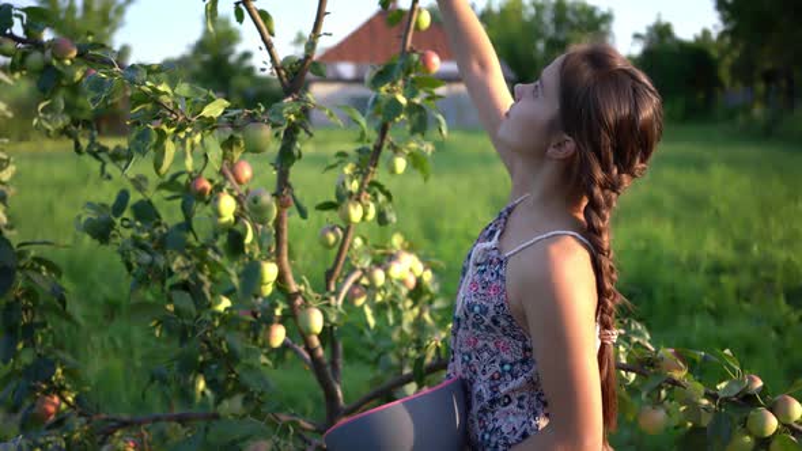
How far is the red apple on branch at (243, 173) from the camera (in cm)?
147.7
